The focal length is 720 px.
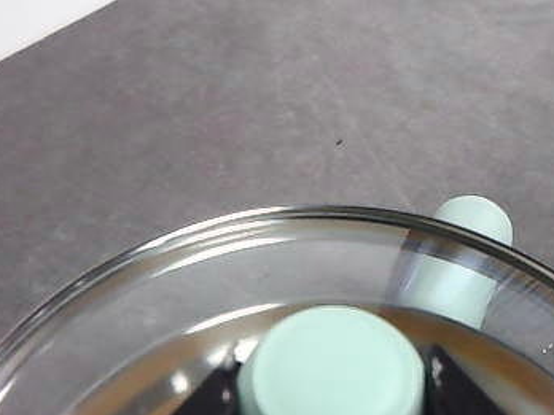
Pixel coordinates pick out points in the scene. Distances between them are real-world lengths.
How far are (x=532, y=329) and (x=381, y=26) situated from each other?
49.8 centimetres

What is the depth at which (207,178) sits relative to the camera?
1.572ft

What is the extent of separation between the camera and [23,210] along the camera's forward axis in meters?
0.46

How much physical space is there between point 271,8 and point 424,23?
13.8cm

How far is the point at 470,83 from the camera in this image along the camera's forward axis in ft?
1.81

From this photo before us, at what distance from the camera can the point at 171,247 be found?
17.9 centimetres

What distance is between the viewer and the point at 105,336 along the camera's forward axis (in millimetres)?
170

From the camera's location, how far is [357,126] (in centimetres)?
51.7

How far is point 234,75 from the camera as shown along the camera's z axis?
57.3cm

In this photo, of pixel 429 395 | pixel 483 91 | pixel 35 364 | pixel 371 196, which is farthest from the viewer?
pixel 483 91

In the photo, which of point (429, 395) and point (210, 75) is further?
point (210, 75)

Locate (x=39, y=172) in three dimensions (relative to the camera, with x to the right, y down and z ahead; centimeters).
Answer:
(-15.6, -2.3, 49.2)

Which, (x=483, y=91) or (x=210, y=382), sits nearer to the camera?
(x=210, y=382)

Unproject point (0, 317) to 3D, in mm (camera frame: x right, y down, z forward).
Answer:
(-146, 58, 400)

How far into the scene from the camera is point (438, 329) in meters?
0.17

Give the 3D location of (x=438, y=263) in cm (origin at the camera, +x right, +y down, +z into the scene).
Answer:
(4.0, 1.4, 17.5)

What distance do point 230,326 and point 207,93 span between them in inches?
15.80

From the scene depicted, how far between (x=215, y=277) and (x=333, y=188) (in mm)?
295

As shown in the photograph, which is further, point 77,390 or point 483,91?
point 483,91

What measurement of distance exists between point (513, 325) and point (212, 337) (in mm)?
71

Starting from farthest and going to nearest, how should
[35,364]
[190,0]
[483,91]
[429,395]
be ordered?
[190,0] → [483,91] → [35,364] → [429,395]

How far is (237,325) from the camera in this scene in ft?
0.57

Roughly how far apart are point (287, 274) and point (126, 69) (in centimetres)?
44.3
